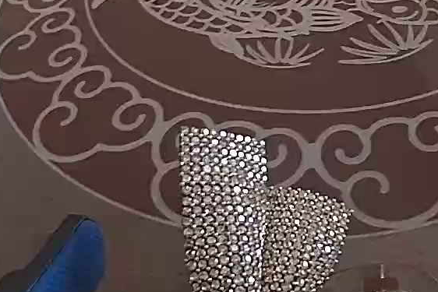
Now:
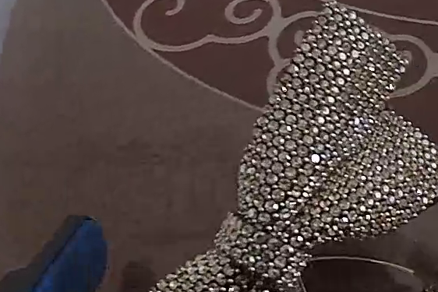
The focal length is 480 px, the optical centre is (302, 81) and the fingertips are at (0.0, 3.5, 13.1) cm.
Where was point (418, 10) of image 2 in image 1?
[294, 100]
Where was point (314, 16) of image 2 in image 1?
[193, 119]
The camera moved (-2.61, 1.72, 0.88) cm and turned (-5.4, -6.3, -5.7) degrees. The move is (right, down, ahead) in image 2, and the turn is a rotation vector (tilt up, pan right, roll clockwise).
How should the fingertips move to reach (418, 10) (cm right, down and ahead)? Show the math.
In image 1: (294, 100)
Lens distortion: small
Without the rotation = (294, 100) rotated by (5.4, 6.3, 5.7) degrees = (347, 56)
Shift in x = 347 - 418 = -71 px
Pixels from centre = 347 - 302 = 45 px
Depth = (focal length × move right - pixels from centre × move ahead) / shift = (480 × (-2.61) - 45 × 0.88) / (-71) = (-1252.8 - 39.6) / (-71) = -1292.4 / (-71) = 18.2 cm
Right of the camera = (x - centre x) × depth / focal length = (418 - 302) × 18.2 / 480 = 4.4 cm
Down from the camera = (y - centre y) × depth / focal length = (10 - 81) × 18.2 / 480 = -2.7 cm
From the fingertips = (right, down, depth) - fingertips = (4.4, -2.7, 18.2) - (0.0, 3.5, 13.1) = (4.4, -6.2, 5.1) cm
Is that point where the fingertips would close? no
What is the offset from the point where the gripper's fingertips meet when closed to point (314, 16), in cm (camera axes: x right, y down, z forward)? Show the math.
In image 1: (193, 119)
Lens distortion: small
Without the rotation = (193, 119) rotated by (5.4, 6.3, 5.7) degrees = (247, 65)
Shift in x = 247 - 314 = -67 px
Pixels from centre = 247 - 302 = -55 px
Depth = (focal length × move right - pixels from centre × move ahead) / shift = (480 × (-2.61) - (-55) × 0.88) / (-67) = (-1252.8 - (-48.4)) / (-67) = -1204.4 / (-67) = 18.0 cm
Right of the camera = (x - centre x) × depth / focal length = (314 - 302) × 18.0 / 480 = 0.5 cm
Down from the camera = (y - centre y) × depth / focal length = (16 - 81) × 18.0 / 480 = -2.4 cm
From the fingertips = (right, down, depth) - fingertips = (0.5, -2.4, 18.0) - (0.0, 3.5, 13.1) = (0.5, -5.9, 4.9) cm
Is that point where the fingertips would close? no
